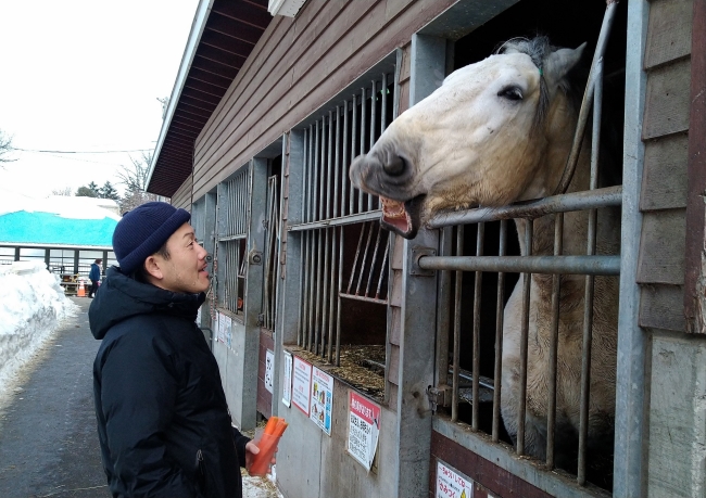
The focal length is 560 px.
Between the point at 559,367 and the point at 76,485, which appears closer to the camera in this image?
the point at 559,367

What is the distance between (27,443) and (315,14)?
18.0 ft

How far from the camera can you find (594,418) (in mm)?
2271

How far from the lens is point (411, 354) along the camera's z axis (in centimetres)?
286

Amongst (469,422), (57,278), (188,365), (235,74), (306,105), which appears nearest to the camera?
(188,365)

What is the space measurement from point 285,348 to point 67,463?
8.82 ft

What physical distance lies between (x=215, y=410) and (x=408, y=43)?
2135mm

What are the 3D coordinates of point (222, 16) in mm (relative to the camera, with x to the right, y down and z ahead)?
(-1581, -2807, 6715)

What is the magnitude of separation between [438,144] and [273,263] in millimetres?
4841

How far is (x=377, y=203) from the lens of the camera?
15.9ft

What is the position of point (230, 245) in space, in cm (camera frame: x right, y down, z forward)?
(-192, -5, 873)

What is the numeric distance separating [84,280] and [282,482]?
27316 millimetres

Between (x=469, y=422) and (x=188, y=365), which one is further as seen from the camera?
(x=469, y=422)

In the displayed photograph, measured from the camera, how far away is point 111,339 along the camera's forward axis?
1.95 metres

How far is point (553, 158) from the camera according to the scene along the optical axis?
90.7 inches

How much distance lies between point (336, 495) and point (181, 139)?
1155 centimetres

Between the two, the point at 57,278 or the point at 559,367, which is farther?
the point at 57,278

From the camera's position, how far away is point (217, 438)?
201cm

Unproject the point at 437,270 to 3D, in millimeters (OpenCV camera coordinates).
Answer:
(445, 115, 2941)

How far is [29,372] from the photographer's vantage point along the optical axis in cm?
972

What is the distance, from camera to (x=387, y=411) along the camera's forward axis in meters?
3.06

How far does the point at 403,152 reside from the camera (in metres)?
1.97

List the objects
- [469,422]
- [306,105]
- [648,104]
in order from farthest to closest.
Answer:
[306,105]
[469,422]
[648,104]
